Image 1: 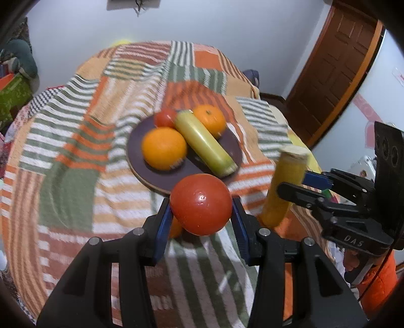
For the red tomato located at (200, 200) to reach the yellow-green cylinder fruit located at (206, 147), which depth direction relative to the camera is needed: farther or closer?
farther
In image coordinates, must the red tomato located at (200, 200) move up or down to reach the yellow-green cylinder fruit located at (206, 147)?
up
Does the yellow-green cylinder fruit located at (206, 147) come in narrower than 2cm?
no
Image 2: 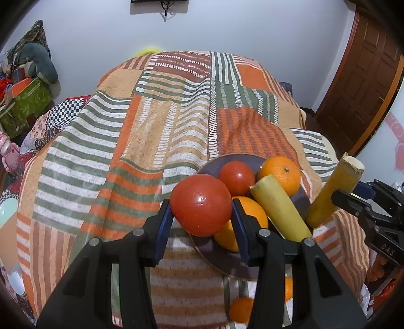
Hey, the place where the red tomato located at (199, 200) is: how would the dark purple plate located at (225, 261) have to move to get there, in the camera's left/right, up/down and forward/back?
left by 3cm / up by 8cm / back by 5cm
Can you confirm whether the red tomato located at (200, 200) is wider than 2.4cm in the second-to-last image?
yes
